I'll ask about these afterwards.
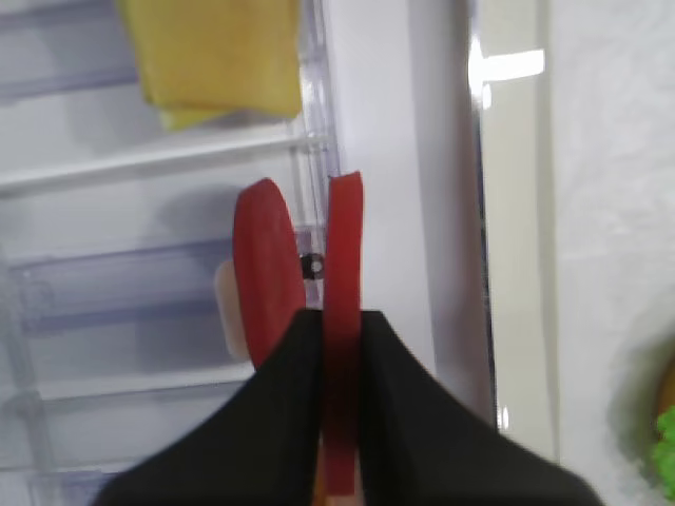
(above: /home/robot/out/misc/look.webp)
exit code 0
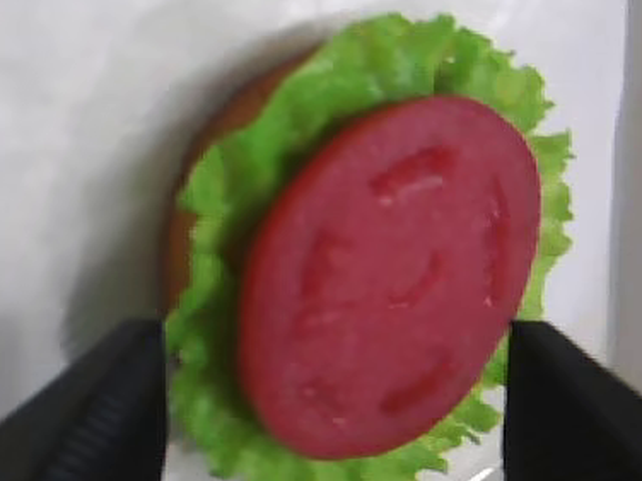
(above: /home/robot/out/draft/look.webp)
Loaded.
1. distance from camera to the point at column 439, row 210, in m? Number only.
0.177
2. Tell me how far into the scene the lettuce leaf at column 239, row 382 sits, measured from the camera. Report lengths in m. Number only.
0.171
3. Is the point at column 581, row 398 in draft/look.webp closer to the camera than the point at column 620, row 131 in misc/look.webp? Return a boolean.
true
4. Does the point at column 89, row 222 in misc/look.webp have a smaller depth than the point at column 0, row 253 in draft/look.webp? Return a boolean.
false
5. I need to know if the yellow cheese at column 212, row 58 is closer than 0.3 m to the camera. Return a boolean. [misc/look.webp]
true
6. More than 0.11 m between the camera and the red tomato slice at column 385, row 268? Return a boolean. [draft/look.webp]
true
